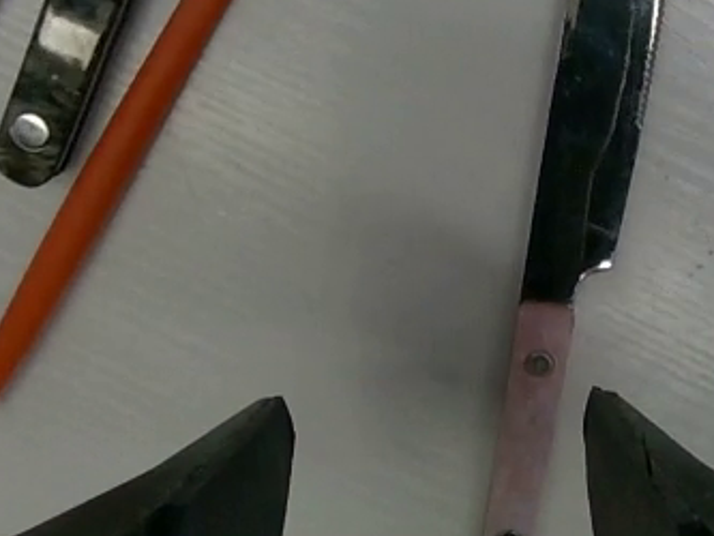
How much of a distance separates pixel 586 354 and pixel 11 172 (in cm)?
11.8

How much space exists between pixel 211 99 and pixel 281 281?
0.038 m

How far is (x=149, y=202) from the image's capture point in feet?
0.569

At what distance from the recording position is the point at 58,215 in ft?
0.568

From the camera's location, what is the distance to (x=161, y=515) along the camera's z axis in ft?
0.304

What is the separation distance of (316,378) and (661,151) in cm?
8.5

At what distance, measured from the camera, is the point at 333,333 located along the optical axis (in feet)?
0.589

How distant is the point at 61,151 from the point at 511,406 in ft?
0.331

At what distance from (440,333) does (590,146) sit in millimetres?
50

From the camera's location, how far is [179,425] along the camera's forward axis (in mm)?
194

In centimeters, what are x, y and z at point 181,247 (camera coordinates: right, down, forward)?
(-3.5, -0.4, 17.7)

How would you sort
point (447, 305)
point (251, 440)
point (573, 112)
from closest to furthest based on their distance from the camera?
point (251, 440) < point (573, 112) < point (447, 305)

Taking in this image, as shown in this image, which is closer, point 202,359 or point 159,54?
point 159,54

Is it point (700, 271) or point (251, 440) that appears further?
point (700, 271)

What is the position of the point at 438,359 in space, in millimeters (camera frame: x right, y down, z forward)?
(17, 19, 178)

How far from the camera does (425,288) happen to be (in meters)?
0.172

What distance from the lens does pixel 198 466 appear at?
0.356ft

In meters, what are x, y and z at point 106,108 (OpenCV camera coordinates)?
(-0.046, -0.030, 0.167)

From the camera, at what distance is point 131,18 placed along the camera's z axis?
0.524ft

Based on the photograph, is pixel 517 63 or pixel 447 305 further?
pixel 447 305

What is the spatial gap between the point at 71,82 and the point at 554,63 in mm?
87

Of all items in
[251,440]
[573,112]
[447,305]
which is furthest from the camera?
[447,305]

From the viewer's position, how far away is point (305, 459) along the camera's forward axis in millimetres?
193
